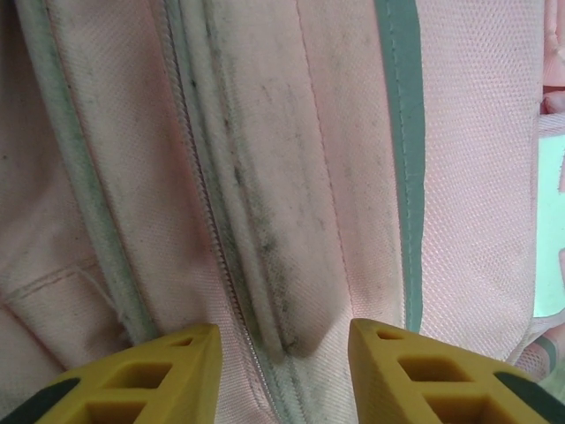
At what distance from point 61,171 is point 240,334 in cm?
6.1

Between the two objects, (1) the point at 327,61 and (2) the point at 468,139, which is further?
(2) the point at 468,139

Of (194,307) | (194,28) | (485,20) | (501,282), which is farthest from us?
(501,282)

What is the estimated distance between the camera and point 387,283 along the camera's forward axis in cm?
11.0

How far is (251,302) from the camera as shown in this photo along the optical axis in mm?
89

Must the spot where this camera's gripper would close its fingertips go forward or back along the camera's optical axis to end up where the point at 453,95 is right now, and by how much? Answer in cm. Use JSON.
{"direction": "forward", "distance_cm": 2.7}

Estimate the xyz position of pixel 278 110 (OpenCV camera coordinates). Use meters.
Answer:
(0.000, -0.024, 0.082)

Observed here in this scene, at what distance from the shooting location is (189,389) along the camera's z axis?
2.61 inches

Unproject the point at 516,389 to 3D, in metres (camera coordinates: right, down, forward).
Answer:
(0.041, 0.031, 0.058)

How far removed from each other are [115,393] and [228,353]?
4.0cm

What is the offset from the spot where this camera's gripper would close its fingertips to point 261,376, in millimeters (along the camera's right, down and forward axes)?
(-6, 13, 3)

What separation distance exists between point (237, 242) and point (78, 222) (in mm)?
39

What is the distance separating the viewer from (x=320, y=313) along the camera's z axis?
0.313 ft

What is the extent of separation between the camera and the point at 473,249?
0.456 ft

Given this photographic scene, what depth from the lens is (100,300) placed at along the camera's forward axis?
8.7 centimetres

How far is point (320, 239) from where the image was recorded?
94 mm

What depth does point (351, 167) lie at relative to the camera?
0.10 metres

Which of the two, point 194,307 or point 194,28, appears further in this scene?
point 194,307

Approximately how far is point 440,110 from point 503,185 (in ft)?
0.16

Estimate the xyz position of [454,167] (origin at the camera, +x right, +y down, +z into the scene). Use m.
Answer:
(0.064, -0.016, 0.126)

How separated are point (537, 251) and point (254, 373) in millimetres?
155

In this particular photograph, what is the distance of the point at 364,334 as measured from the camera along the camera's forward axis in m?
0.08

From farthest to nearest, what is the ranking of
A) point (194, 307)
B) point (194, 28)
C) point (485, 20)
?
point (485, 20) > point (194, 307) > point (194, 28)

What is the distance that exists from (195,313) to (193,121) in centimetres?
4.9

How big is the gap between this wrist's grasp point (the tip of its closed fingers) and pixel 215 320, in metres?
0.02

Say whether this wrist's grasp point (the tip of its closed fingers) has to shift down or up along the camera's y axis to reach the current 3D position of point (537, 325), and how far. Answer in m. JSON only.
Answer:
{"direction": "down", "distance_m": 0.029}

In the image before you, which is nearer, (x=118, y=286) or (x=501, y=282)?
(x=118, y=286)
